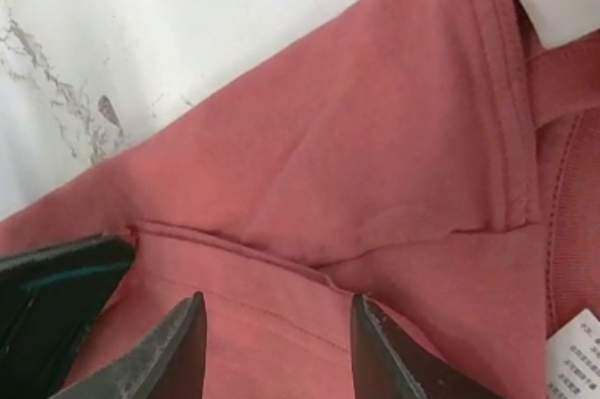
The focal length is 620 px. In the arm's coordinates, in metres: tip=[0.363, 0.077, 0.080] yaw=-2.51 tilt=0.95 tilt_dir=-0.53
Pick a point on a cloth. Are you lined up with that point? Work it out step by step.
Cloth: pixel (420, 161)
Where the gripper would land if it went straight down: (357, 290)
Offset right in the picture ≈ 0.021 m
Offset up in the picture ≈ 0.038 m
Picture right, in the arm's axes = (cos(yaw), sin(yaw)) = (cos(-2.51), sin(-2.51)) = (-0.807, -0.590)
Picture up, in the arm's axes = (-sin(yaw), cos(yaw)) = (0.590, -0.807)
Move = offset right × picture right + offset up × picture up = 0.021 × (-0.807, -0.590) + 0.038 × (0.590, -0.807) = (0.005, -0.043) m
Goal = tip + move = (0.363, 0.077) + (0.005, -0.043) = (0.368, 0.034) m
Distance to move = √(0.005² + (-0.043)²) = 0.043 m
Lined up (within 0.02 m)? 0.043 ≥ 0.02, so no
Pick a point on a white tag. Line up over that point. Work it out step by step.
White tag: pixel (591, 375)
Where the gripper would land if it went straight down: (357, 290)
Offset right in the picture ≈ 0.065 m
Offset up in the picture ≈ -0.021 m
Picture right, in the arm's axes = (cos(yaw), sin(yaw)) = (cos(-2.51), sin(-2.51)) = (-0.807, -0.590)
Picture up, in the arm's axes = (-sin(yaw), cos(yaw)) = (0.590, -0.807)
Move = offset right × picture right + offset up × picture up = 0.065 × (-0.807, -0.590) + (-0.021) × (0.590, -0.807) = (-0.065, -0.021) m
Goal = tip + move = (0.363, 0.077) + (-0.065, -0.021) = (0.298, 0.056) m
Distance to move = √((-0.065)² + (-0.021)²) = 0.068 m
Lined up before the move (within 0.02 m)? 0.068 ≥ 0.02, so no
